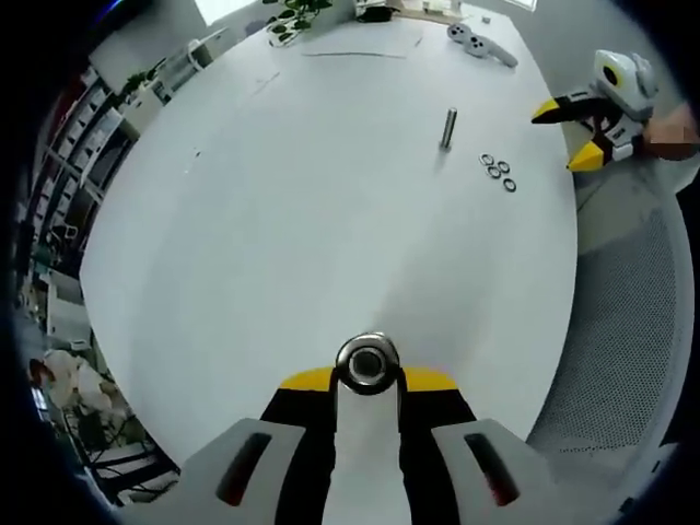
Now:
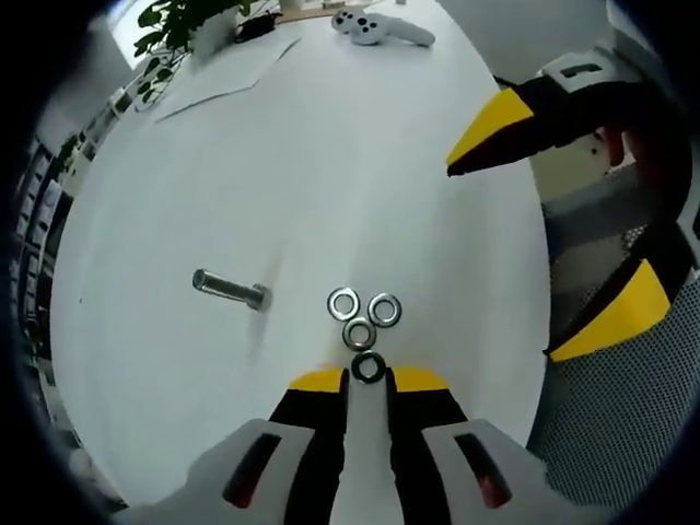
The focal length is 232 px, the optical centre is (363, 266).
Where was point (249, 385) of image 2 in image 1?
[434, 185]
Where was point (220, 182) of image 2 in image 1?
[406, 99]
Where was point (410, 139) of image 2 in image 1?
[508, 114]
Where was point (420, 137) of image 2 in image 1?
[512, 114]
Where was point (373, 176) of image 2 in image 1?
[493, 122]
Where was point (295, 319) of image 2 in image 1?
[464, 160]
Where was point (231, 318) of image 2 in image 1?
[424, 153]
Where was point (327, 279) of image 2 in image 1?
[478, 150]
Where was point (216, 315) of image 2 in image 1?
[412, 151]
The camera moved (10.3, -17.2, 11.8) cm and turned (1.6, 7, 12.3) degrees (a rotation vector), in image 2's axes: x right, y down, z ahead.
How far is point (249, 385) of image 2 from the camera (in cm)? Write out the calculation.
In image 1: (434, 185)
Lens distortion: too large to triangulate
Depth ~ 12.5 cm
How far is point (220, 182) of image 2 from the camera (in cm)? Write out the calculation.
In image 1: (406, 99)
Lens distortion: too large to triangulate
Depth ~ 16.7 cm
